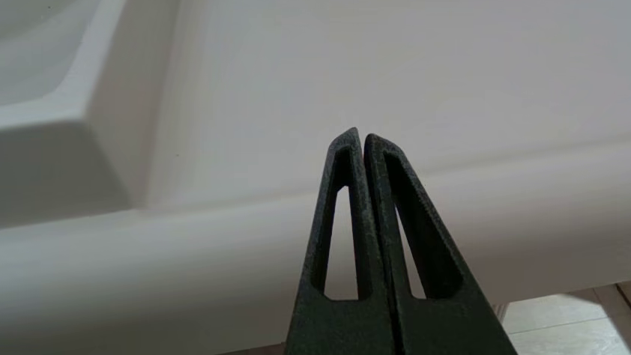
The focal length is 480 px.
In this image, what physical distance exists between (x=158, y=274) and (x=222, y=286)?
0.086 ft

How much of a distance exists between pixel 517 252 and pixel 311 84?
0.475 feet

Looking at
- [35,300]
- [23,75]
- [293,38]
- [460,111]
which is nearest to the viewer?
[35,300]

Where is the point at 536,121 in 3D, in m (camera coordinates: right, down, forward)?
(0.112, -0.028, 0.240)

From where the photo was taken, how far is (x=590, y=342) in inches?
37.59

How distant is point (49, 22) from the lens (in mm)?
439

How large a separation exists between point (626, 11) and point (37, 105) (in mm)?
338

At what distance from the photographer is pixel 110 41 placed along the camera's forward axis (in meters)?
0.228

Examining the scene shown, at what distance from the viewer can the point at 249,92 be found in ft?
0.914

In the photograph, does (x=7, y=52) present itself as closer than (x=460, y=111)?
No

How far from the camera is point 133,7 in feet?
0.868

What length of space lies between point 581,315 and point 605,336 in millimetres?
59

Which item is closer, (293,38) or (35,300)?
(35,300)

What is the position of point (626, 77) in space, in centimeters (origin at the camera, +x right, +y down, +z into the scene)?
(17.0, -5.5, 25.5)

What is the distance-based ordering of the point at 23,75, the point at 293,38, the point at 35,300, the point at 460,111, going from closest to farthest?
the point at 35,300, the point at 460,111, the point at 293,38, the point at 23,75

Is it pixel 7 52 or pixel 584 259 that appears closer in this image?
pixel 584 259

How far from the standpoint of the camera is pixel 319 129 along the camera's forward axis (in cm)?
25.2

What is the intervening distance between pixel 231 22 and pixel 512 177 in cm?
22.3

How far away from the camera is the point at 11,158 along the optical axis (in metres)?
0.193

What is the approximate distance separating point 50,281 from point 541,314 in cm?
103.6

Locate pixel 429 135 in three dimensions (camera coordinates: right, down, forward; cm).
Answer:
(5.8, -2.1, 24.0)

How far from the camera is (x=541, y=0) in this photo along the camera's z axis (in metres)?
0.319

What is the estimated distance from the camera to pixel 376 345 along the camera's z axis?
2.90 inches
